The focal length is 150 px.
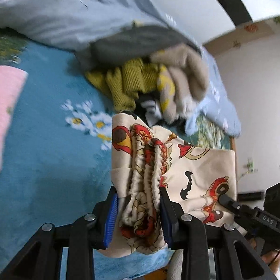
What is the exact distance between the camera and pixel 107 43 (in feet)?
1.144

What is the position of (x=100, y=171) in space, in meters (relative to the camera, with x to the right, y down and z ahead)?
(-0.110, 0.088, 0.393)

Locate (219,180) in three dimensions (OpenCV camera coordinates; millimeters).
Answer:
(107, 52, 167)

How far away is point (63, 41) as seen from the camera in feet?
1.162

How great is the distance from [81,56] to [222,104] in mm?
982

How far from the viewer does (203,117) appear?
31.27 inches

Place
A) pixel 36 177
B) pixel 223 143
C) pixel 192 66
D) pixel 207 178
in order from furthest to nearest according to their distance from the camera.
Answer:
pixel 223 143 > pixel 192 66 > pixel 36 177 > pixel 207 178

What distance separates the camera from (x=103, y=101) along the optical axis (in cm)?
43.6

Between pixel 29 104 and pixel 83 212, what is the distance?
32.8cm

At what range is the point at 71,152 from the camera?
35.3 cm

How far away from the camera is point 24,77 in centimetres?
29.4

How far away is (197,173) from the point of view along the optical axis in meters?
0.175

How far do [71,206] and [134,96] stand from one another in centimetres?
35.9

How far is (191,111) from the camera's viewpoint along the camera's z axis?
1.696 feet

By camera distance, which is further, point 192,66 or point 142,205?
point 192,66

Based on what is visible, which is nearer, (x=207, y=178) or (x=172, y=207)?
(x=172, y=207)

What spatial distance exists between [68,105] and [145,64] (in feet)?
0.855
